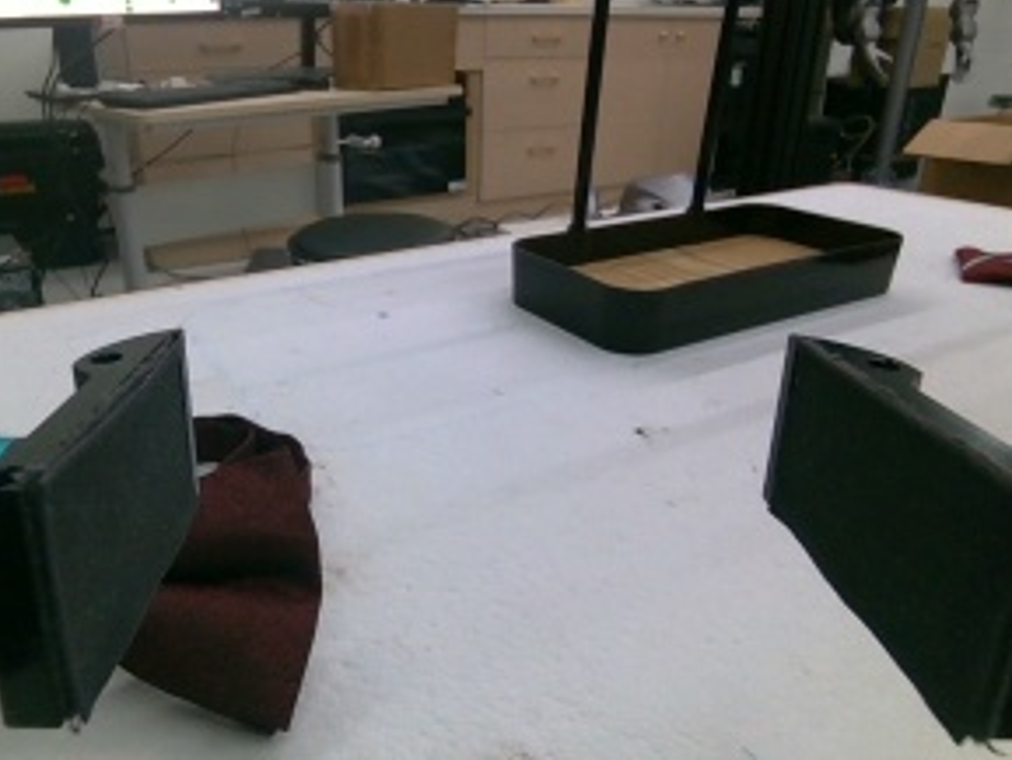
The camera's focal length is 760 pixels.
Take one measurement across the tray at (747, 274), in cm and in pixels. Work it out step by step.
True size: about 20.0 cm
Edges: (520, 305), (897, 248)
Size in pixels = sqrt((897 - 520)^2 + (305 - 248)^2) = 381 px
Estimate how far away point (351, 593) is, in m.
0.20
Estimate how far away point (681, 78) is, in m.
3.24
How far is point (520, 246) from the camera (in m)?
0.39
